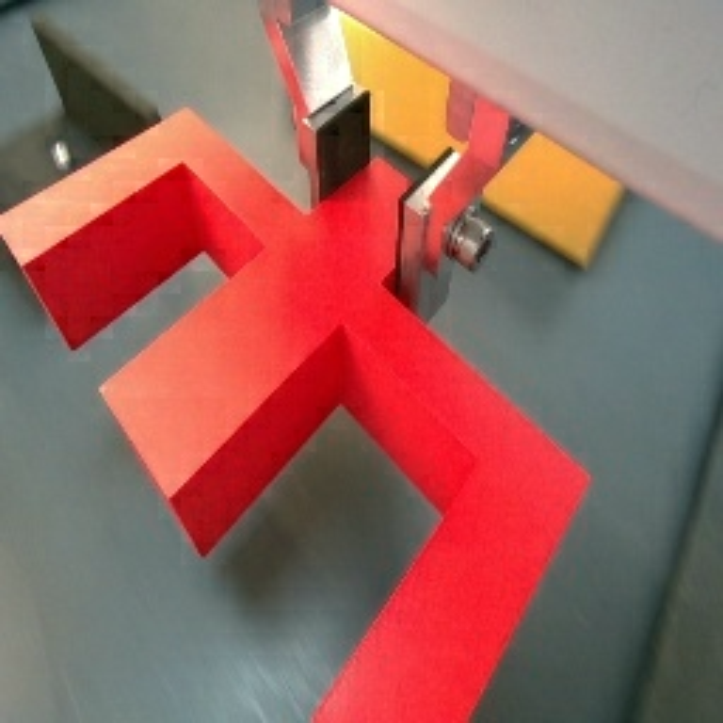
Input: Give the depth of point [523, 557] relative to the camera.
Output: 9.7 cm
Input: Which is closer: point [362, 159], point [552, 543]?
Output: point [552, 543]
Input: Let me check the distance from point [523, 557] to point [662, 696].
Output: 9.0 cm
